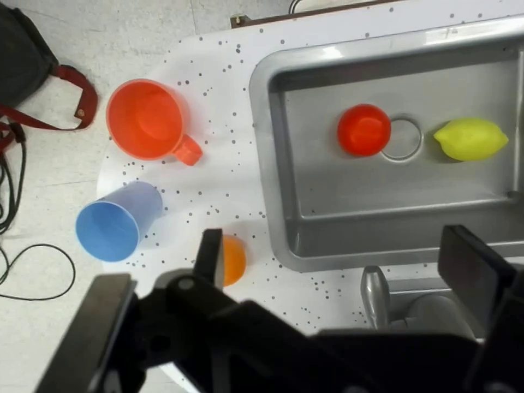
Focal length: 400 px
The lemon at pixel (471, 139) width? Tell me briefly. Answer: The width of the lemon at pixel (471, 139) is 3.5 cm.
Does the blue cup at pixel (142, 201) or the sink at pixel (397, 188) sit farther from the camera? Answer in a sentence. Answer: From the camera's viewpoint, the farther of the blue cup at pixel (142, 201) and the sink at pixel (397, 188) is the sink.
